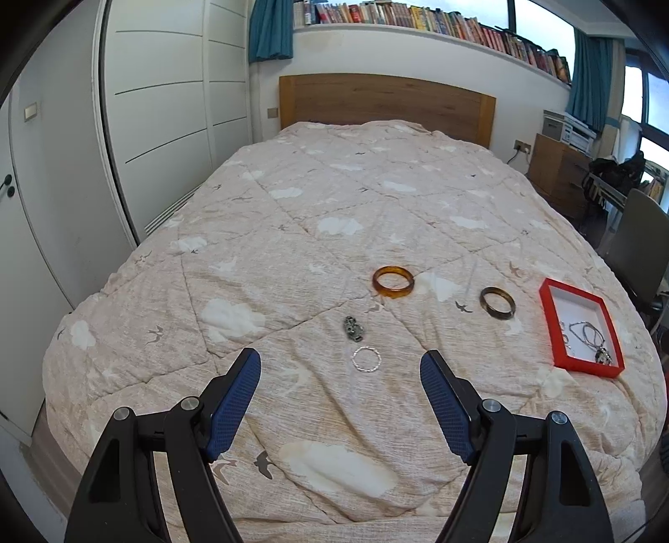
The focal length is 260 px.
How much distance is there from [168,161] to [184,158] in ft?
0.412

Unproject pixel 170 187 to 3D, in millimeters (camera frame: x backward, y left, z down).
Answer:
(-953, 799, -459)

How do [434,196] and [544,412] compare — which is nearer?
[544,412]

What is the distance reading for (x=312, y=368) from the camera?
13.00 inches

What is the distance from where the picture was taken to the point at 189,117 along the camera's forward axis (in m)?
0.926

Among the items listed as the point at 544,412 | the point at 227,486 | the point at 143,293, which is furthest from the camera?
the point at 143,293

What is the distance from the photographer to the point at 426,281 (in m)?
0.451

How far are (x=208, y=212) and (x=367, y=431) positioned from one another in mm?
683

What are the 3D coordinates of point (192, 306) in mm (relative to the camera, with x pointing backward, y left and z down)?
(-385, 252, 37)

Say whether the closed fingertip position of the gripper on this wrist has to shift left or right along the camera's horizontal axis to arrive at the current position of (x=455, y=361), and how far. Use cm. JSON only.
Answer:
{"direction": "right", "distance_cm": 16.4}

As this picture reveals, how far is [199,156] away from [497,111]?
2.041m

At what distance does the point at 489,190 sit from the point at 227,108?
62.56 inches

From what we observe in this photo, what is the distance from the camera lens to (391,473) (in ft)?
0.743

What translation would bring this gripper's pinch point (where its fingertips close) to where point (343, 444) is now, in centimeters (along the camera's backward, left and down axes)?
(-12.7, -0.3, 14.9)

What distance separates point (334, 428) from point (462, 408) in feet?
0.796

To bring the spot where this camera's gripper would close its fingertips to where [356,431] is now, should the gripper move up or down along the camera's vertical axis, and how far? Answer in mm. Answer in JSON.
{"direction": "down", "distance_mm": 138}

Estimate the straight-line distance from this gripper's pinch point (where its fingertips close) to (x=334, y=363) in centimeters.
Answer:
21.9

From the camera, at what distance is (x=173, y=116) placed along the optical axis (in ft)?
2.666

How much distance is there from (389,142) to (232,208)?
0.953 metres

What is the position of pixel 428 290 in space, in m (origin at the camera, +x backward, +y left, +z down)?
(-0.433, -0.153, 0.010)

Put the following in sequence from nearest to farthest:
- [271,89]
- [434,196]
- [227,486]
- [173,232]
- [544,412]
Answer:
[227,486] → [544,412] → [173,232] → [434,196] → [271,89]

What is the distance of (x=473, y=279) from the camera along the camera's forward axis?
0.460 metres

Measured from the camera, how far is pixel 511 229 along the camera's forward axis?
65.7 centimetres

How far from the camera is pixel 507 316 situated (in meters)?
0.386

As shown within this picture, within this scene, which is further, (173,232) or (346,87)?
(346,87)

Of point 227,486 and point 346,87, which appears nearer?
point 227,486

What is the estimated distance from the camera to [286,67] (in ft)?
4.446
